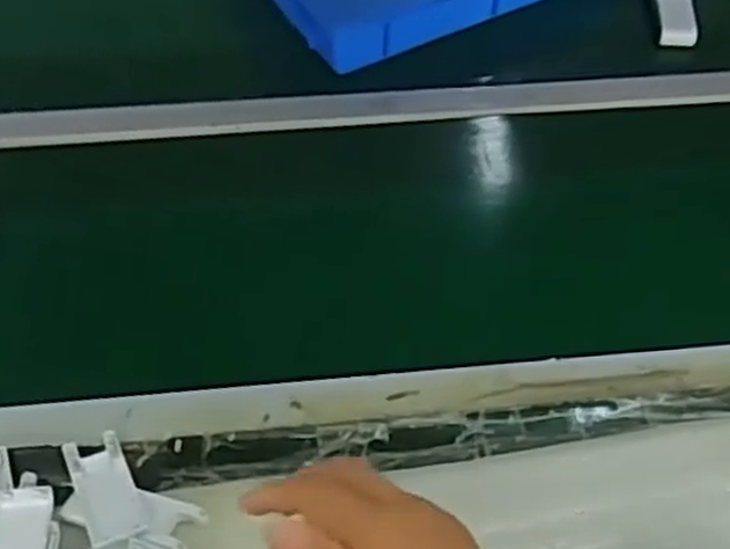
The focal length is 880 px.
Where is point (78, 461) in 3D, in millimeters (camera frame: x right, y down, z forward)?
(-210, 137, 640)

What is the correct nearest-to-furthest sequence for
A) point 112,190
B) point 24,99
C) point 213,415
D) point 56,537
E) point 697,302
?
point 56,537 < point 213,415 < point 112,190 < point 24,99 < point 697,302

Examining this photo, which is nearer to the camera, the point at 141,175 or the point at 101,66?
the point at 141,175

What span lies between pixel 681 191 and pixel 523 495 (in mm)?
541

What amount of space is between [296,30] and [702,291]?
55.2 cm

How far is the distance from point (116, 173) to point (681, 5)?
64.2cm

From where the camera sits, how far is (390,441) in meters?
0.671

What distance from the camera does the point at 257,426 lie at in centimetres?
67.6

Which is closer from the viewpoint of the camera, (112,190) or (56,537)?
(56,537)

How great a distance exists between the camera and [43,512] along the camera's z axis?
59.6 centimetres

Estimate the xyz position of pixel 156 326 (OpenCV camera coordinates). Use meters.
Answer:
(-0.188, 0.047, 0.793)

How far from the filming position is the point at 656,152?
3.462 ft

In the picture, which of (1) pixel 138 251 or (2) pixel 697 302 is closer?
(1) pixel 138 251

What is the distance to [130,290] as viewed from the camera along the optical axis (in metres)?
0.793

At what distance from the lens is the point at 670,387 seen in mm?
701

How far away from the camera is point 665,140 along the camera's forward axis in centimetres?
104.7

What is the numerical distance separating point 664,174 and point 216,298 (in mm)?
570

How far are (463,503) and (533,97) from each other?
45.8 centimetres

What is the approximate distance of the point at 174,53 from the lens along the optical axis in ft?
3.168

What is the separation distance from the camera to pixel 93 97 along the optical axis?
92.0 cm

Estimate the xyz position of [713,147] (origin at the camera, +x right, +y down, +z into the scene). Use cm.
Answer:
(40.1, -14.5, 100.8)

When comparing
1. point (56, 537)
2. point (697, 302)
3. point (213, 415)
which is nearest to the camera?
point (56, 537)

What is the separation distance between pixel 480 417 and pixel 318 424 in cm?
12.8
